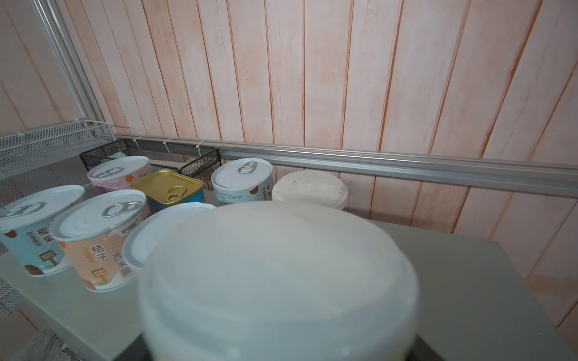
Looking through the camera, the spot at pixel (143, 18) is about 43.1 cm away.
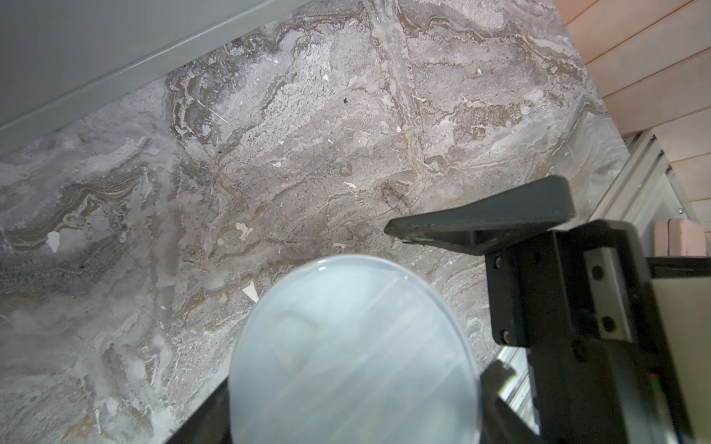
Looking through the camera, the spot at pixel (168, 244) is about 19.0 cm away.
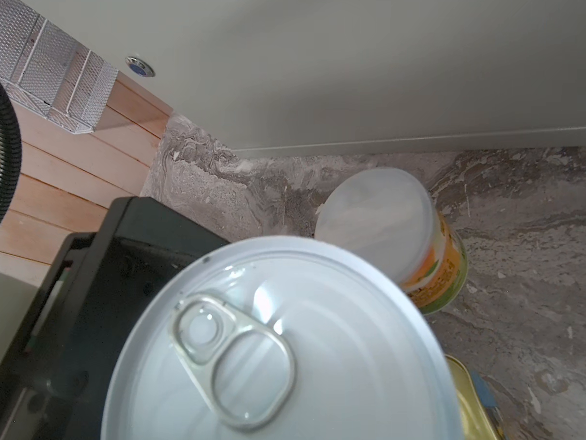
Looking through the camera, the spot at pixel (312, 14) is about 19.3 cm away.
